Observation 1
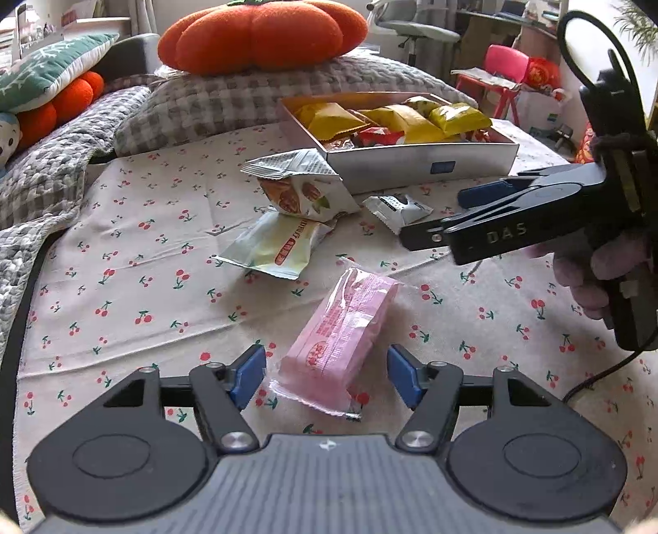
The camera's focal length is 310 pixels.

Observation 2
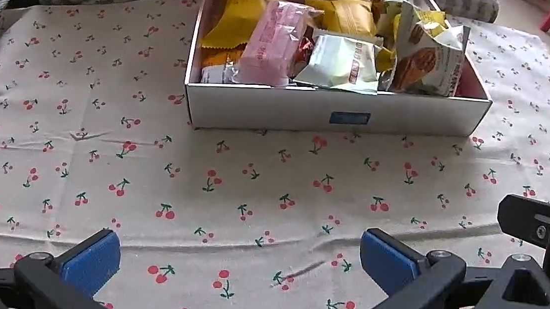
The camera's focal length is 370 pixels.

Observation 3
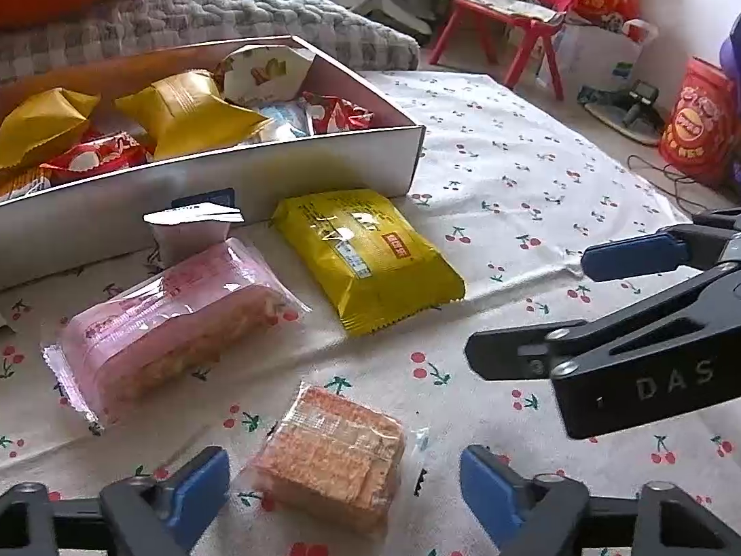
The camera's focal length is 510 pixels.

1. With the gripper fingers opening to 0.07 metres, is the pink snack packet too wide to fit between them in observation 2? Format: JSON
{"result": false}
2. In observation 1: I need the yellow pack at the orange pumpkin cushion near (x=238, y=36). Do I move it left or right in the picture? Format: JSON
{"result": "left"}
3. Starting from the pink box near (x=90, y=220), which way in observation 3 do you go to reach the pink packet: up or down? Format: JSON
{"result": "down"}
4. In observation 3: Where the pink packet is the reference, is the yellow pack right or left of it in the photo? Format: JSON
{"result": "right"}
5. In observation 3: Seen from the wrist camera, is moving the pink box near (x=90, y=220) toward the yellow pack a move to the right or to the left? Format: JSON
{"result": "right"}
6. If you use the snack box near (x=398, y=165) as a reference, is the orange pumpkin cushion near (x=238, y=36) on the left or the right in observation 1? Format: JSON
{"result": "left"}
